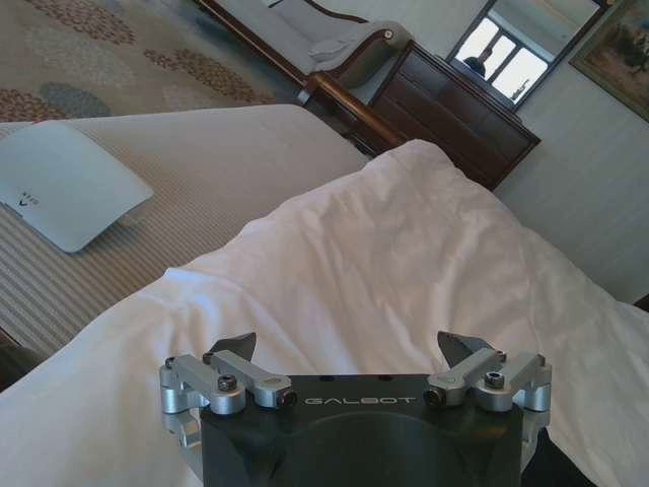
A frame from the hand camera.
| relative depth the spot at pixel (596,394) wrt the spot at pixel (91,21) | -1.37 metres |
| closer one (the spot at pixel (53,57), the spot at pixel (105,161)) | the spot at pixel (105,161) |
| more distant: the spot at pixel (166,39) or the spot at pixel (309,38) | the spot at pixel (309,38) |
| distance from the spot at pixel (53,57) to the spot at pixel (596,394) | 2.15 metres |
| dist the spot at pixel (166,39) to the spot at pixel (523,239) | 2.43 metres |
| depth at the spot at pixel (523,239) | 1.26 metres |
